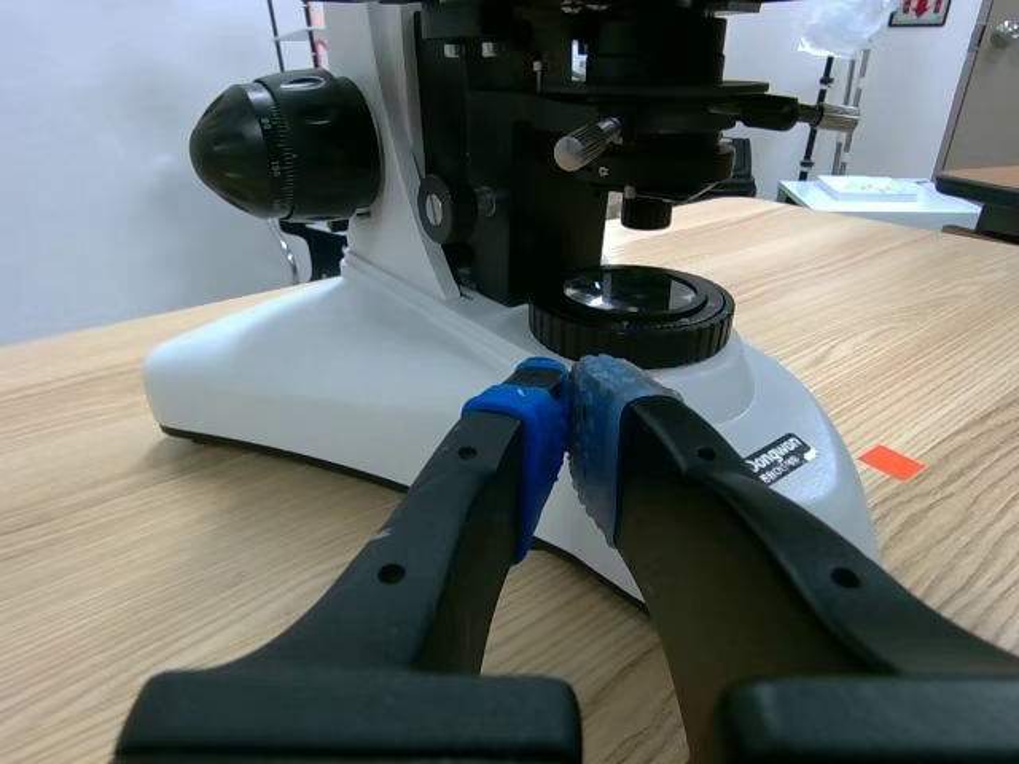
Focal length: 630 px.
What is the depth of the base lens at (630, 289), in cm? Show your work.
Real span: about 4.3 cm
Edge pixels: (564, 285), (702, 295)
Span in pixels = sqrt((702 - 564)^2 + (295 - 285)^2) = 138 px
Depth = focal length * real span / span in pixels = 630 * 4.3 / 138 = 19.6 cm
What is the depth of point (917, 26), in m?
2.08
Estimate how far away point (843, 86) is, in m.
2.12
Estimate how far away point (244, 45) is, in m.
1.14
